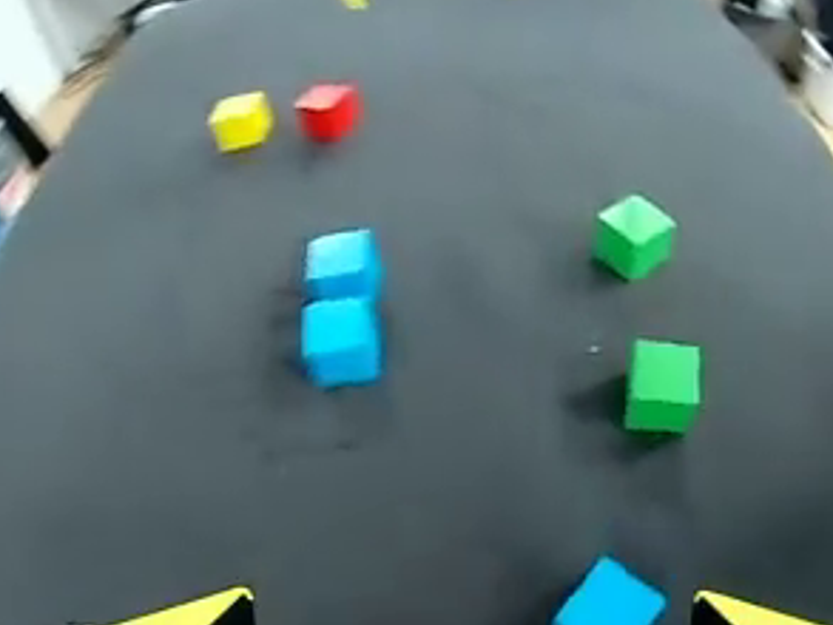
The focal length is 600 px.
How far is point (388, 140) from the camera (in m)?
0.398
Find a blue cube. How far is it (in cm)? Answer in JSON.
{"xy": [609, 609], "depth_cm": 20.5}
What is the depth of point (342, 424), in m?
0.287
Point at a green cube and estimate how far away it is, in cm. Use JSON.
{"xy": [666, 370], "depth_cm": 25.4}
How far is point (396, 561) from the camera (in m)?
0.250
